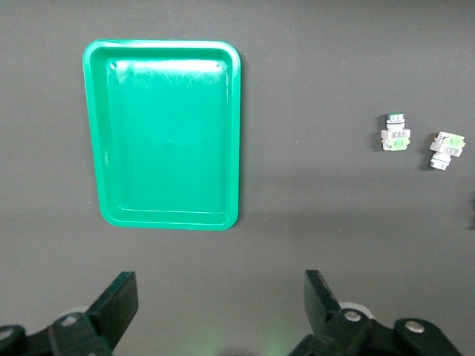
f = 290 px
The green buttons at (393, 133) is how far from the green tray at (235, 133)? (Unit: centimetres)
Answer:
Around 26.7 centimetres, point to point.
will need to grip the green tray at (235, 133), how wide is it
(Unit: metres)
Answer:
Roughly 0.262 metres.
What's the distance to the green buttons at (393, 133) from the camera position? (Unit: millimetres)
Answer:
481 millimetres from the camera.
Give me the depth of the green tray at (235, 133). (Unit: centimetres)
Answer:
It's about 49.4 centimetres away.
